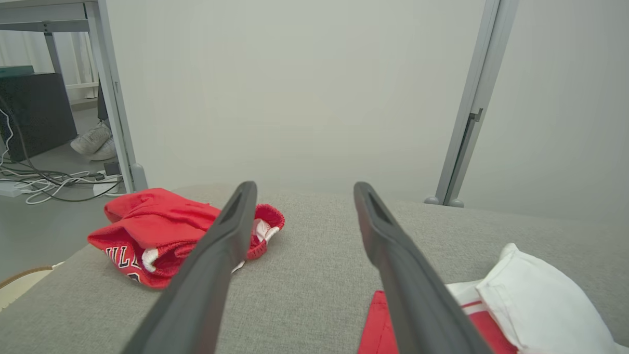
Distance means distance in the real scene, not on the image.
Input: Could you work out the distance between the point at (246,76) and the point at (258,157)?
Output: 233 millimetres
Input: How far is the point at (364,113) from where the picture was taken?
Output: 680 millimetres
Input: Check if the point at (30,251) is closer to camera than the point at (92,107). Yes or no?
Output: yes
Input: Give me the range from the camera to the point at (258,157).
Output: 777 millimetres
